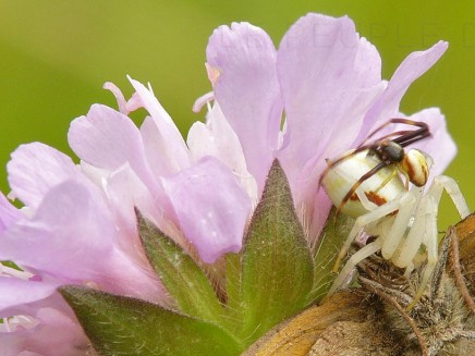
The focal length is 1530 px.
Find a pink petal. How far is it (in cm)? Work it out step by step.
Position in the image: (323, 97)
Endpoints: (312, 234), (336, 19)
Span in the image = √((336 - 312)² + (234 - 19)²) = 216 px
Physical span ≈ 1.3 cm
Depth = focal length × physical span / span in the image = 1530 × 1.3 / 216 = 9.2 cm
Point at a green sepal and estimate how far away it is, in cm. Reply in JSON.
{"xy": [153, 343], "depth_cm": 8.4}
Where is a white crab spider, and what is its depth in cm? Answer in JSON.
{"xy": [391, 210], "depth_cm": 8.8}
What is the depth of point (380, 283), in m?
0.087
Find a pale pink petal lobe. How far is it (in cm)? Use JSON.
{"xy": [248, 90], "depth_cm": 8.8}
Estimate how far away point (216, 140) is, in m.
0.093
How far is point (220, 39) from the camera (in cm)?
8.6
